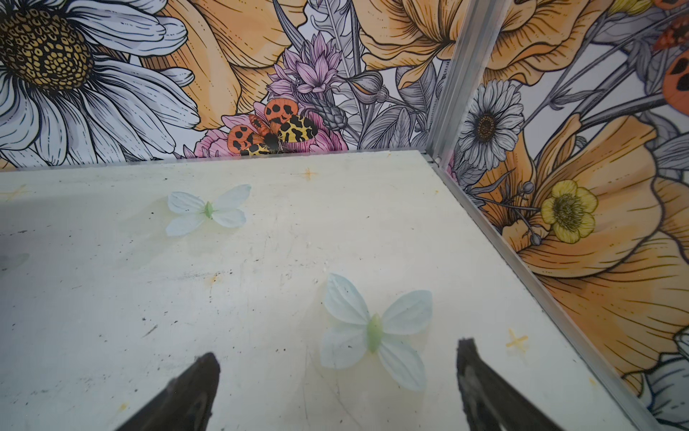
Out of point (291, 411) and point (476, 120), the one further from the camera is point (476, 120).
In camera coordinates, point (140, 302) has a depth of 22 centimeters.
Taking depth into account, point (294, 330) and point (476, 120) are 40 centimeters apart.
